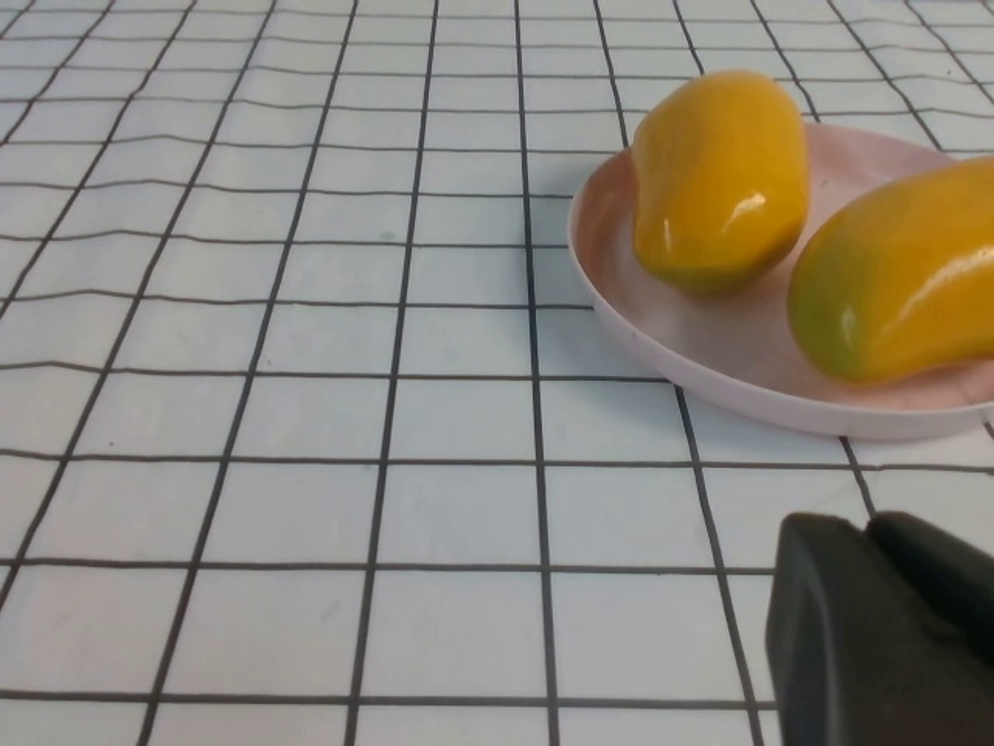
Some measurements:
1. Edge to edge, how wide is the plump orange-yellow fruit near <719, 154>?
5.7 centimetres
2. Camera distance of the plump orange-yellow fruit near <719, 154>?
30.9 centimetres
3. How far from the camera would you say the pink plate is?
31.7 centimetres
